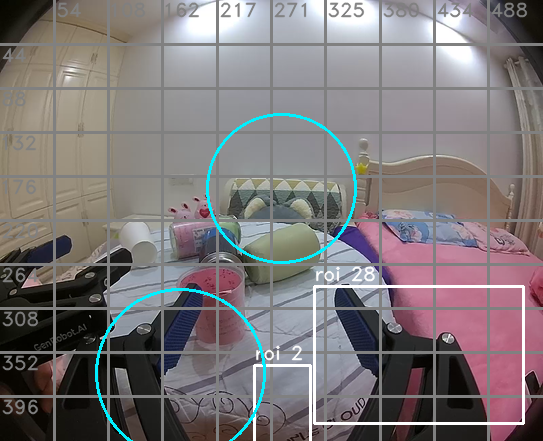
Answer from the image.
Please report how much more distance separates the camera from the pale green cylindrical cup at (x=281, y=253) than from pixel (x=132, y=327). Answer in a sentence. In this image, the pale green cylindrical cup at (x=281, y=253) is behind pixel (x=132, y=327) by roughly 10.5 cm.
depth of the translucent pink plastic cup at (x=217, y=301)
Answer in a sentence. In this image, the depth of the translucent pink plastic cup at (x=217, y=301) is roughly 16.0 cm.
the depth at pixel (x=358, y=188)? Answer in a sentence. Pixel (x=358, y=188) appears at a camera distance of 122.4 cm.
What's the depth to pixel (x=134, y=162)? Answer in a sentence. From where the picture was taken, pixel (x=134, y=162) is about 152.4 cm away.
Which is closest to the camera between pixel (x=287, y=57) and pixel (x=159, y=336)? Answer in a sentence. Measured from the camera, the closer of pixel (x=287, y=57) and pixel (x=159, y=336) is pixel (x=159, y=336).
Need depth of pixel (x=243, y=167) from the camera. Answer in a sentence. From the lens, pixel (x=243, y=167) is about 136.7 cm away.
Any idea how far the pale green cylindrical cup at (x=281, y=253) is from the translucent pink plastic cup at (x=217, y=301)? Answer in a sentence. The Euclidean distance from the pale green cylindrical cup at (x=281, y=253) to the translucent pink plastic cup at (x=217, y=301) measures 14.4 cm.
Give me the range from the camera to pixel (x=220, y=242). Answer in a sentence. From where the picture was taken, pixel (x=220, y=242) is about 30.0 cm away.
